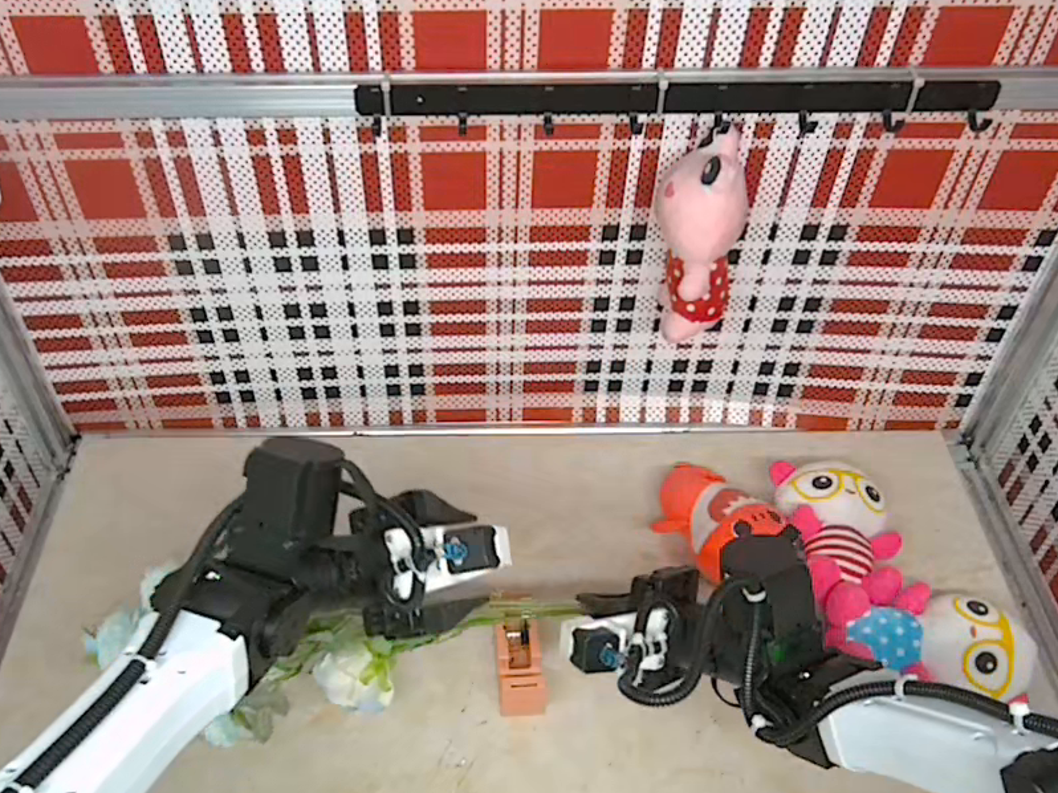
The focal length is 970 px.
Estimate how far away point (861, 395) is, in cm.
123.8
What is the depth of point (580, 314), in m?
1.17
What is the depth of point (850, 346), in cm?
119.3
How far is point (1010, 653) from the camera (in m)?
0.94
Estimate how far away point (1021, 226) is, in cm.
104.8
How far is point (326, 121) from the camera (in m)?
0.95
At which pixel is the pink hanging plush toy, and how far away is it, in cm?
(700, 195), 91.4 cm
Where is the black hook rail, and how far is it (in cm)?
(378, 100), 89.4 cm
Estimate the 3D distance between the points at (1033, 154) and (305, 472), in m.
0.83
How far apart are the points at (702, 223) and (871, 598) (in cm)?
41.7
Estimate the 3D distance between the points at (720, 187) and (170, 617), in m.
0.65
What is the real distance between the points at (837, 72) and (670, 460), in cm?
48.2
